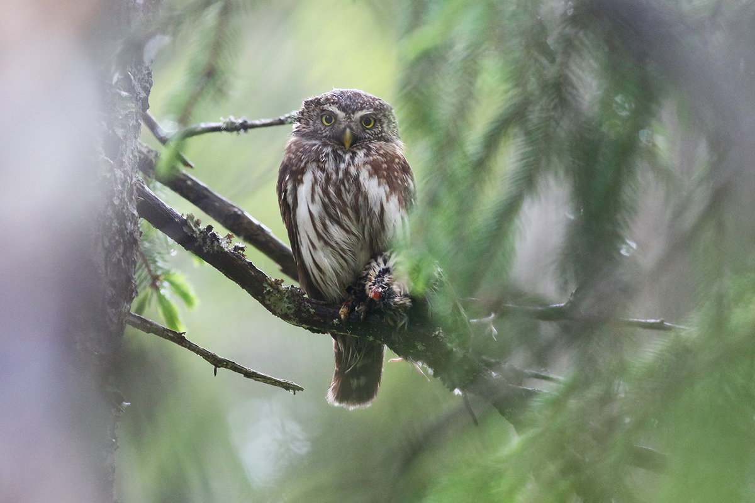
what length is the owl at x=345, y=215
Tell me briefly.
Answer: The true length of the owl at x=345, y=215, not its pixel size, is 18.4 cm.
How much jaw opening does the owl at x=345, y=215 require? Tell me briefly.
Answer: A grasp on the owl at x=345, y=215 requires a jaw opening of about 7.2 cm.
